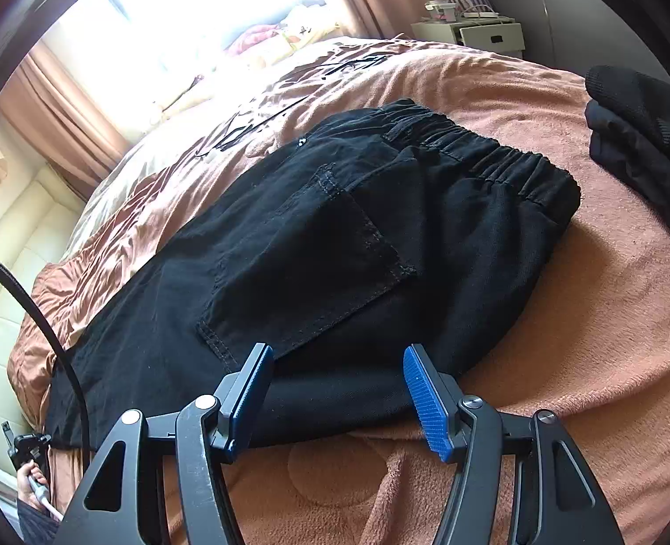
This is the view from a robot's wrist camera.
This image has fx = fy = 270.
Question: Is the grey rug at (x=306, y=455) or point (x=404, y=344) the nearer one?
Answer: I don't see the grey rug anywhere in the frame.

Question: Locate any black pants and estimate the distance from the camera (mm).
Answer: (x=323, y=256), 168 mm

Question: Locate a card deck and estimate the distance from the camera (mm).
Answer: I don't see any card deck in this image.

